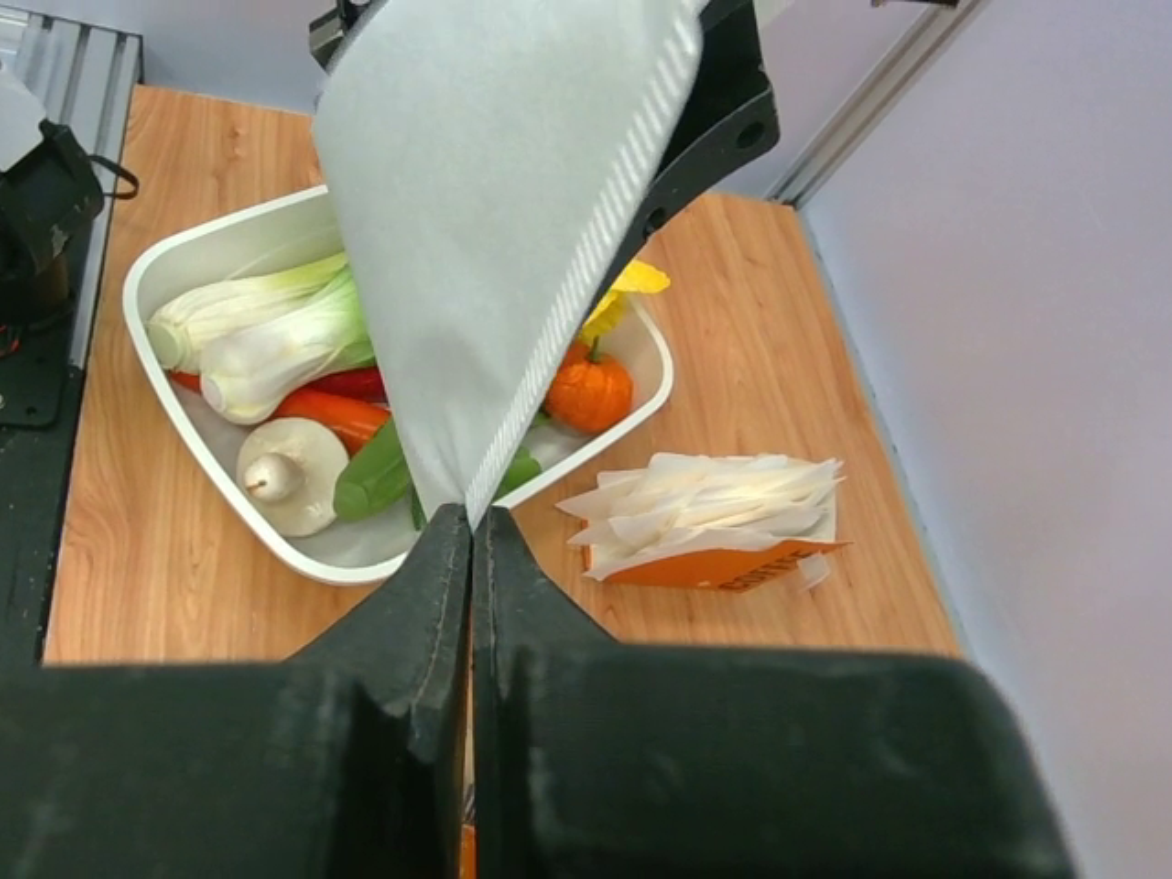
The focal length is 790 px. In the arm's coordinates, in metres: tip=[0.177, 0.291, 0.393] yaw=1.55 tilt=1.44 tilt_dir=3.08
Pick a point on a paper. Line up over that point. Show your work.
Paper: pixel (449, 191)
Going straight down, the gripper lands at: (241, 790)
Gap right in the picture ≈ -0.010 m, ignoring height (the point only appears right of the landing spot because of the viewpoint)
Gap up in the picture ≈ 0.057 m
Picture right, in the arm's axes = (cos(yaw), sin(yaw)) = (cos(1.55), sin(1.55)) = (0.021, 1.000)
Picture up, in the arm's axes = (-sin(yaw), cos(yaw)) = (-1.000, 0.021)
Move = gap right · picture right + gap up · picture up = -0.010 · (0.021, 1.000) + 0.057 · (-1.000, 0.021) = (-0.057, -0.009) m
Goal = tip + move = (0.177, 0.291) + (-0.057, -0.009) = (0.120, 0.282) m
Distance to move = √((-0.057)² + (-0.009)²) = 0.058 m
Lined up already (within 0.02 m)? 0.058 ≥ 0.02, so no
